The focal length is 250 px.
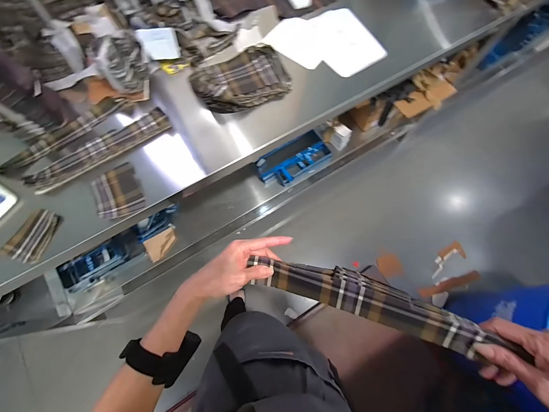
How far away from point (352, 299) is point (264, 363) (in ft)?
0.760

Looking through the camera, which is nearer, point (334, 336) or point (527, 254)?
point (334, 336)

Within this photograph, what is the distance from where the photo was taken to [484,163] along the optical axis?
148.8cm

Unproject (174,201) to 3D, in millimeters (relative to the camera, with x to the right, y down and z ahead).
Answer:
(-474, -22, 1184)

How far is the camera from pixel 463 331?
293 millimetres

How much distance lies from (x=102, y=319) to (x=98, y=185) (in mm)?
1012

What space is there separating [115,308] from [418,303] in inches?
56.90

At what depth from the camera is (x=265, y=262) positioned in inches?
15.32

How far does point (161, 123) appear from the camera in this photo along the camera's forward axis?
2.149 ft

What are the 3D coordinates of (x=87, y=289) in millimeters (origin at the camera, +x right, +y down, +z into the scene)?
(-851, 378, 1136)

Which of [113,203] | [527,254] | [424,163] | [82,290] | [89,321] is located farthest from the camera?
[424,163]

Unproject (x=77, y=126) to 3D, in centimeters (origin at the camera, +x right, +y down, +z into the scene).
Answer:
(-54.2, -21.9, 69.0)

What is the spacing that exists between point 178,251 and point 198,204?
0.794ft

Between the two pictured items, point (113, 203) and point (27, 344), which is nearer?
point (113, 203)

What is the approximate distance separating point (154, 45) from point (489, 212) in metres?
1.935

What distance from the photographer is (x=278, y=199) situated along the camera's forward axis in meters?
1.260

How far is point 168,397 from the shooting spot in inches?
45.16

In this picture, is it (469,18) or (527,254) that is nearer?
(469,18)

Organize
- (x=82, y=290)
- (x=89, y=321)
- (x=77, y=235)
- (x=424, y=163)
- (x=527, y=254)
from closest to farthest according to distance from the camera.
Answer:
(x=77, y=235) → (x=82, y=290) → (x=89, y=321) → (x=527, y=254) → (x=424, y=163)

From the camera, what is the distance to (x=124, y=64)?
2.082 ft

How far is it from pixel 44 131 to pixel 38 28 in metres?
0.277

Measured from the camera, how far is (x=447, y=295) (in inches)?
45.29

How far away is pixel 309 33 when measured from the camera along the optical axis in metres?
0.760
